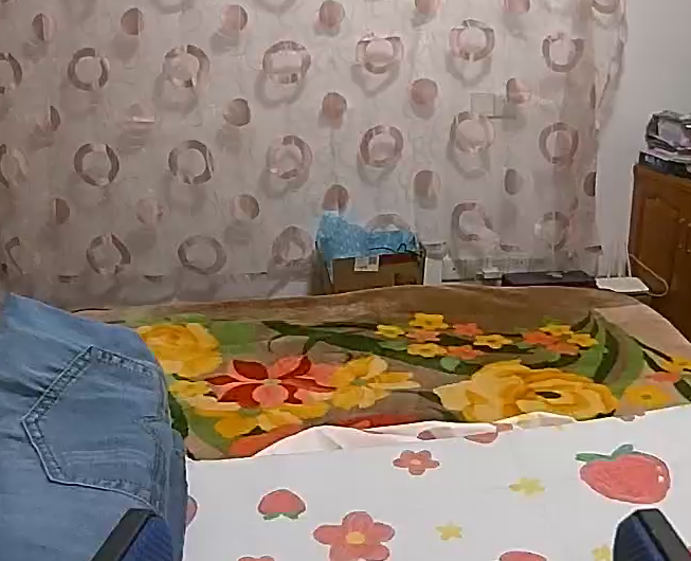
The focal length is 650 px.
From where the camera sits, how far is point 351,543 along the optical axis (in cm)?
40.9

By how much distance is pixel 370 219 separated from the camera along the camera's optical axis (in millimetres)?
2198

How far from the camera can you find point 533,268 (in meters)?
2.243

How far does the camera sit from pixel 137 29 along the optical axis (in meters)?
1.901

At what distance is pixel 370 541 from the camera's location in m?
0.411

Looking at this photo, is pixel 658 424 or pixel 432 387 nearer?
pixel 658 424

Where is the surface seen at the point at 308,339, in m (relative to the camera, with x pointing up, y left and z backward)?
(-0.120, 0.076, -1.340)

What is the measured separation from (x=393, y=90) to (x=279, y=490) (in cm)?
178.8

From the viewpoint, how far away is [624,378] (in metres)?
1.164

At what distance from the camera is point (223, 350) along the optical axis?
4.258 ft

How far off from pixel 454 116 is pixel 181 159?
894mm

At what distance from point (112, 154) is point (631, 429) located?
1.883m

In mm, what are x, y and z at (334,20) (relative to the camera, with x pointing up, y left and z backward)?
(829, 43, -1976)

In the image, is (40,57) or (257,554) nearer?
(257,554)

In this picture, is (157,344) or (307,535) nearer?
(307,535)

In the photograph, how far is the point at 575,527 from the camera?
0.409 meters

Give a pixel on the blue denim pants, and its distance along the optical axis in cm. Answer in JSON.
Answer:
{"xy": [26, 477], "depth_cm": 32.6}

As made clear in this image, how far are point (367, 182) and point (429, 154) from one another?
0.736 feet
